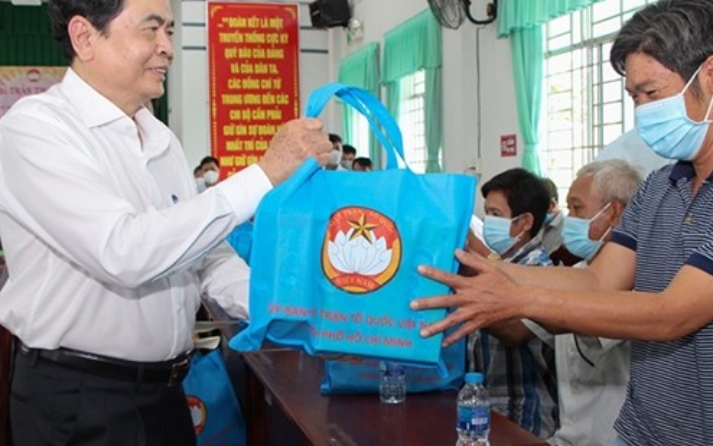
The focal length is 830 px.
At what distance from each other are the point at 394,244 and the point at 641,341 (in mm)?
442

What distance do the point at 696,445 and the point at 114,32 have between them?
1.23 meters

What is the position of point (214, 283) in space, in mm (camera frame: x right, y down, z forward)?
(-318, 136, 1856)

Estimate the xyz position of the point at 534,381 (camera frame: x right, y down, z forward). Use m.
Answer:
(0.47, 0.42, 2.18)

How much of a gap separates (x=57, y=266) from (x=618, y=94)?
425 cm

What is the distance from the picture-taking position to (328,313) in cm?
135

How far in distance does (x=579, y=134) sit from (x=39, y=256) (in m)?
4.51

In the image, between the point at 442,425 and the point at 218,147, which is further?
the point at 218,147

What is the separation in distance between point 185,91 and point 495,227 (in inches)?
304

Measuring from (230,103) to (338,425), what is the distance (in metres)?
8.35

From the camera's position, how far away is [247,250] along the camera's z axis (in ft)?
6.49

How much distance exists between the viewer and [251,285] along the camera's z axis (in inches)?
53.8

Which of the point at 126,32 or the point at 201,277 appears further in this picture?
the point at 201,277

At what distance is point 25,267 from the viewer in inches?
60.8

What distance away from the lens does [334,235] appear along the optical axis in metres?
1.33

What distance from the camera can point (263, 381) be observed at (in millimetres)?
2042

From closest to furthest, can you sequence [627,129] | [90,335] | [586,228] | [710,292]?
[710,292] → [90,335] → [586,228] → [627,129]

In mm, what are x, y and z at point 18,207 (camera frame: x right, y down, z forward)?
(-585, -27, 1439)

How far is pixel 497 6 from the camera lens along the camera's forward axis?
6031mm

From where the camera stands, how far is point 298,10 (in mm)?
10152

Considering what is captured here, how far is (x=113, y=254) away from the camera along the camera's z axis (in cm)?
132

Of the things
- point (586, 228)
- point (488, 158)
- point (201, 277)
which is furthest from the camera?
point (488, 158)

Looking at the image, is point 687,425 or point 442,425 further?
point 442,425
